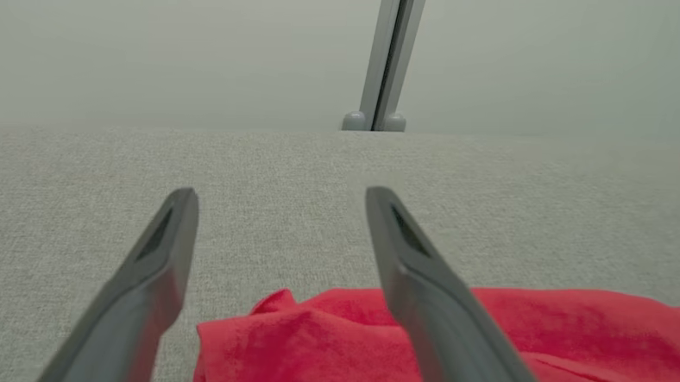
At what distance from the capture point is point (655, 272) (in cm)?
28.3

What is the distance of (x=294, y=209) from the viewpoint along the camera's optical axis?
11.03 inches

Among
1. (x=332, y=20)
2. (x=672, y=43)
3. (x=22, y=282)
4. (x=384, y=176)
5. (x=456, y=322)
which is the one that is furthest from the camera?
(x=672, y=43)

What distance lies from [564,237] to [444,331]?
0.261 metres

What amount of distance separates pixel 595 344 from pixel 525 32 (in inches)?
25.25

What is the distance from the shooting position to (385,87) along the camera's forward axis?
29.84 inches

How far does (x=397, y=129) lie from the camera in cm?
77.8

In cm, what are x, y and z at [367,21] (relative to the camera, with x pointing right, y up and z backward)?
(4.3, 26.7, -65.5)

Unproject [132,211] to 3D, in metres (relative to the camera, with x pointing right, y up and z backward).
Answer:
(-0.131, -0.013, -0.255)

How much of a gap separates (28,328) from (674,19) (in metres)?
0.984

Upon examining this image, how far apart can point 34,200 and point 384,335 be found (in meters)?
0.236

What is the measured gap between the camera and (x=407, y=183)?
0.330 metres

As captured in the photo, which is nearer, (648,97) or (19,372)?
(19,372)

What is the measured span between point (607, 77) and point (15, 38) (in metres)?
0.995

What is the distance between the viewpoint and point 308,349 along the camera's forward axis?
155mm

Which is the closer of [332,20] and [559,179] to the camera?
[559,179]

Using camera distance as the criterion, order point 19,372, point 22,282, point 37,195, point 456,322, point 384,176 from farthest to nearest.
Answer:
point 384,176
point 37,195
point 22,282
point 19,372
point 456,322

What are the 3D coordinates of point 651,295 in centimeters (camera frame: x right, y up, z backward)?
(18.1, -6.1, -26.3)

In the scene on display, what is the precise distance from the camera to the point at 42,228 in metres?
0.232

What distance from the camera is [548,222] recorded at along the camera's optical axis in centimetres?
31.1

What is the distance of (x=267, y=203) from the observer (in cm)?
28.3

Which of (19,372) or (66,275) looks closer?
(19,372)

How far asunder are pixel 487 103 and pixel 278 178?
58.5 centimetres
